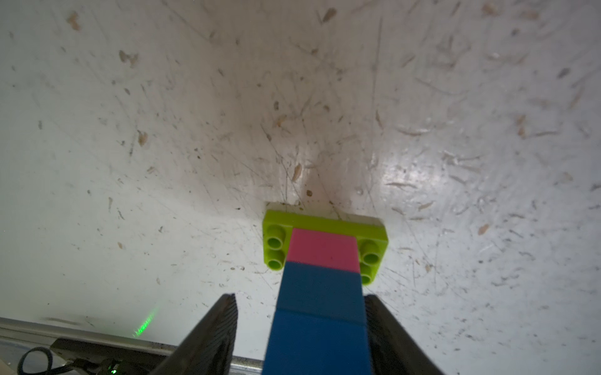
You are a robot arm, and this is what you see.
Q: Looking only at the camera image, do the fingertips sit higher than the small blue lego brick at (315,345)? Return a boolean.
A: true
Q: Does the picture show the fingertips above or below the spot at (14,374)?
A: above
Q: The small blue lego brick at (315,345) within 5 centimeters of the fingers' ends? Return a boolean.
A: true
